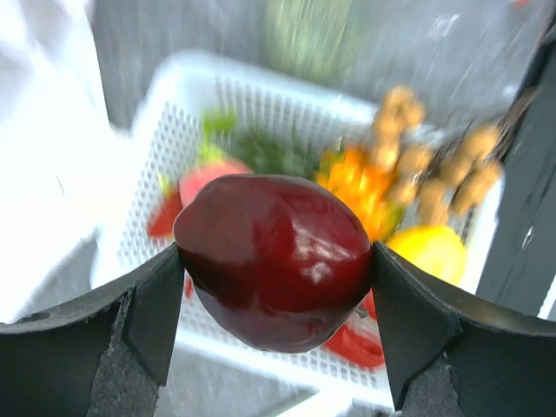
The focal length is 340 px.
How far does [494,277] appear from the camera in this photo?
0.422 metres

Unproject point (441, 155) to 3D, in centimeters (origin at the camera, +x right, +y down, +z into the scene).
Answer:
(14.1, -4.8, 30.0)

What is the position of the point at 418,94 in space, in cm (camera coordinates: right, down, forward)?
(17.0, -14.5, 42.6)

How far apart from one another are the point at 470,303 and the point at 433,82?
0.415 m

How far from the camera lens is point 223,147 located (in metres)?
0.420

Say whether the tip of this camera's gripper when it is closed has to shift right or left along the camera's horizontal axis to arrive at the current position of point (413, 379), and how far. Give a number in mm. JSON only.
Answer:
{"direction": "right", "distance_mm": 40}

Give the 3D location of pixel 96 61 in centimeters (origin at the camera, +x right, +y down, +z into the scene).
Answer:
(-23.2, -18.5, 42.1)

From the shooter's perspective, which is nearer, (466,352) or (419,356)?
(466,352)

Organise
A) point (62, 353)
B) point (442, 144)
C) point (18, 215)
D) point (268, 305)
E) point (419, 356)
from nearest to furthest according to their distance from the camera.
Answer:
point (62, 353) < point (419, 356) < point (268, 305) < point (442, 144) < point (18, 215)

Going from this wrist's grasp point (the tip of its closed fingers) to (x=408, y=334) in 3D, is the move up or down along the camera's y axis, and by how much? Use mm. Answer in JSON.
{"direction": "down", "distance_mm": 19}

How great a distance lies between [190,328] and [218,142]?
21.8 centimetres

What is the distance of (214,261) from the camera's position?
0.123 metres

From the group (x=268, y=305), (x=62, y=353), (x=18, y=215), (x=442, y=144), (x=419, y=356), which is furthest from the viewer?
(x=18, y=215)

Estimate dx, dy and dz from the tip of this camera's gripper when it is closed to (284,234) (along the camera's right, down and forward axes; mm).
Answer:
(2, -10, -37)

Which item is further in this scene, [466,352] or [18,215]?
[18,215]

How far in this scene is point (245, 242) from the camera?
116 millimetres

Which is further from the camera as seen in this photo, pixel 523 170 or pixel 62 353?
pixel 523 170

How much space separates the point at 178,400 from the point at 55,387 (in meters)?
0.429

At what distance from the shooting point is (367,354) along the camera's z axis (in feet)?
1.094

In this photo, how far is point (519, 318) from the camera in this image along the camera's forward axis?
71 millimetres

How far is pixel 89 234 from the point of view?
1.389 ft

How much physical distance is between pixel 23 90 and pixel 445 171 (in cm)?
41.7

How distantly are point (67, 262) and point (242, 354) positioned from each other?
0.870ft

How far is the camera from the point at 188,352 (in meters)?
0.426

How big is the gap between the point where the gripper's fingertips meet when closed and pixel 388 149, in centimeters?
19.3

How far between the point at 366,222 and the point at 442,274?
0.081 m

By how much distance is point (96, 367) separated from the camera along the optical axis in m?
0.074
